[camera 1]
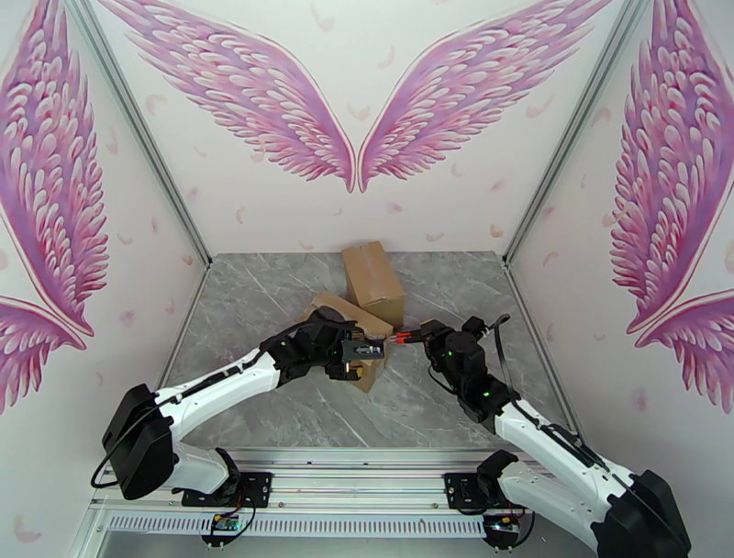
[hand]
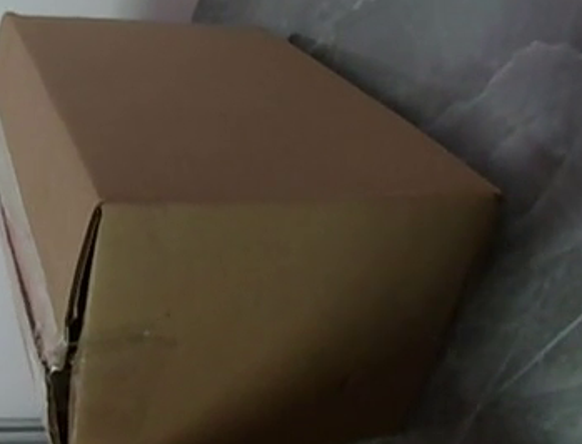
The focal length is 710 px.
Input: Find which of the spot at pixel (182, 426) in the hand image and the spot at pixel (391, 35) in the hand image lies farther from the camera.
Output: The spot at pixel (391, 35) in the hand image
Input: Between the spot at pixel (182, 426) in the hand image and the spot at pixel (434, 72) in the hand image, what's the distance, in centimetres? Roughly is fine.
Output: ~19 centimetres
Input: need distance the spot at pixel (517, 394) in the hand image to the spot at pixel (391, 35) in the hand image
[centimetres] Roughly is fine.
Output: ~19 centimetres
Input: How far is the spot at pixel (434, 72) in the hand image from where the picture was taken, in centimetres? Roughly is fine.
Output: ~32 centimetres
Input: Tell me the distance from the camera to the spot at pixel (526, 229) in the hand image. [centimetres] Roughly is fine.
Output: ~28 centimetres
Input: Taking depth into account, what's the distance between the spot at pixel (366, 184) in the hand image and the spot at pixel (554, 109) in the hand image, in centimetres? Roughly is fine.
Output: ~9 centimetres
